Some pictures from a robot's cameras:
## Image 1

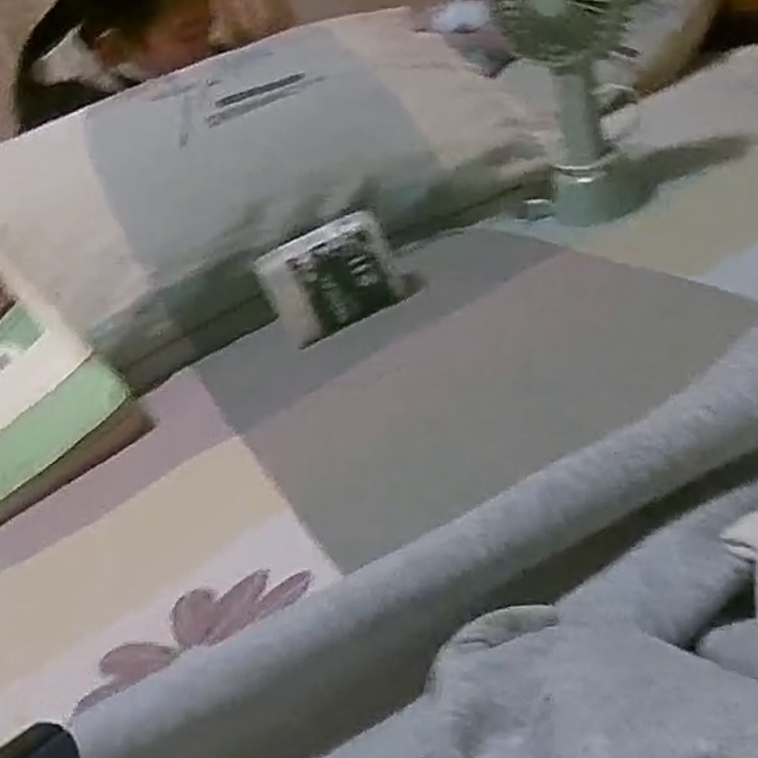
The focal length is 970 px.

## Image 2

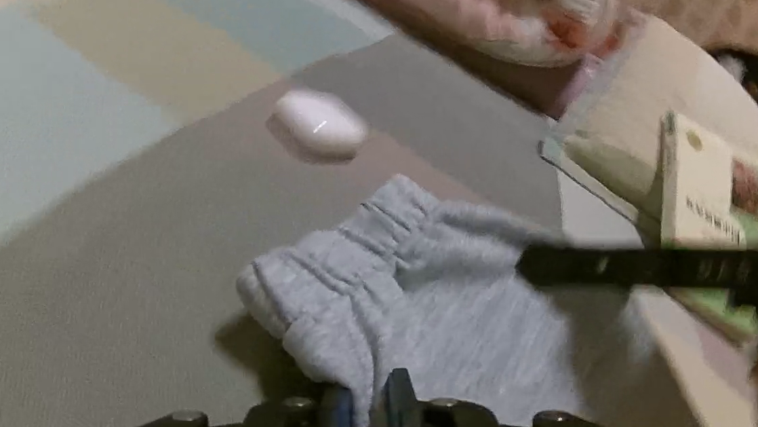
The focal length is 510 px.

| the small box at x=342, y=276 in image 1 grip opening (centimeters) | 8.8 |
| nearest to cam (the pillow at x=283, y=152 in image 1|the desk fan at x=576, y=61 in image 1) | desk fan |
